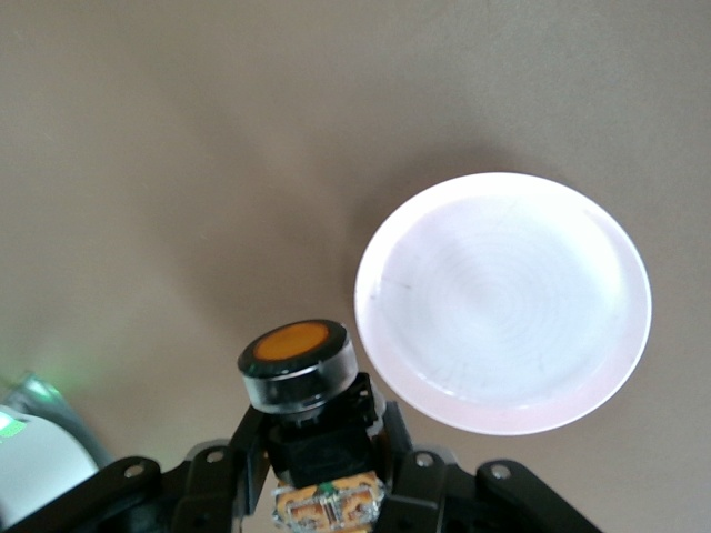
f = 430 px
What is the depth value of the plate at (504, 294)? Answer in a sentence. Looking through the camera, the plate at (504, 294) is about 29.2 centimetres away.
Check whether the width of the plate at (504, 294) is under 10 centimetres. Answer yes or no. No.
